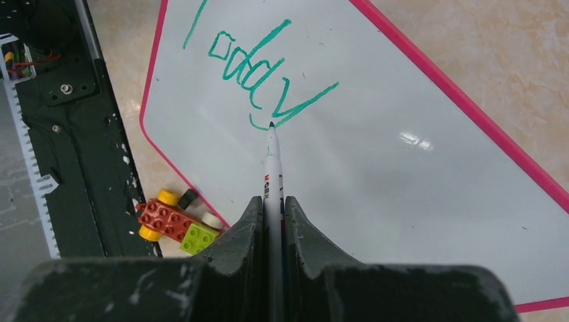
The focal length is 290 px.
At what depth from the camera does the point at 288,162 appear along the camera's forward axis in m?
0.248

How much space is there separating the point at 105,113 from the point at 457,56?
487mm

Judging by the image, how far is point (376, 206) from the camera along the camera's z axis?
22.1 centimetres

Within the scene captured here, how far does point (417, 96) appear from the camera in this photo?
6.57 inches

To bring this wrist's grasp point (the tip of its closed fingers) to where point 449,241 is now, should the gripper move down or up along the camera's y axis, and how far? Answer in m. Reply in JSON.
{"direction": "down", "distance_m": 0.034}

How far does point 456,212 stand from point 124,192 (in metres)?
0.373

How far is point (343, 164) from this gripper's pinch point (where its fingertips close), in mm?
87

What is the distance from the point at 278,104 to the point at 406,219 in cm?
12.8

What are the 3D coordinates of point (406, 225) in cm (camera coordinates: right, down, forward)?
(9.0, 4.6, 21.4)

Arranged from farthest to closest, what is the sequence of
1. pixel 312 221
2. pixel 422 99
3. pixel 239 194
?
pixel 239 194, pixel 312 221, pixel 422 99

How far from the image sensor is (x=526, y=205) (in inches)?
6.44

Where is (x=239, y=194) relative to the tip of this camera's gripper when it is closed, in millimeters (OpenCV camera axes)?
(-44, 13, 158)

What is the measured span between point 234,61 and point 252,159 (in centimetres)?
8.8

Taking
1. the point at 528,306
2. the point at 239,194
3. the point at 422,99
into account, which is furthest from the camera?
the point at 239,194

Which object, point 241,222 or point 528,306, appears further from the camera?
point 528,306

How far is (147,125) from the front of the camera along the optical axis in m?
0.342

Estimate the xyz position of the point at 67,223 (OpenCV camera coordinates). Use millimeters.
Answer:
(-279, 77, 368)

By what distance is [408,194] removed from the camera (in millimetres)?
201

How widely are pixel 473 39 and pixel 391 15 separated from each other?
119 millimetres

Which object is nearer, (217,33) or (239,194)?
(217,33)

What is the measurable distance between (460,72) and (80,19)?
52.9 centimetres

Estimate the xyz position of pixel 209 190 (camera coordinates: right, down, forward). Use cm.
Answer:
(-8.7, 3.1, 33.4)

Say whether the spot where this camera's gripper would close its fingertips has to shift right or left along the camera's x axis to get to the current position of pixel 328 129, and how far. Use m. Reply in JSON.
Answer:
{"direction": "right", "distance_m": 0.036}

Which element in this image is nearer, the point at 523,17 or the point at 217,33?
the point at 217,33

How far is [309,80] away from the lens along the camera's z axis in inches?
7.86

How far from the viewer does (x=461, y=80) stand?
39.6 centimetres

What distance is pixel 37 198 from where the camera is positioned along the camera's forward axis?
371 mm
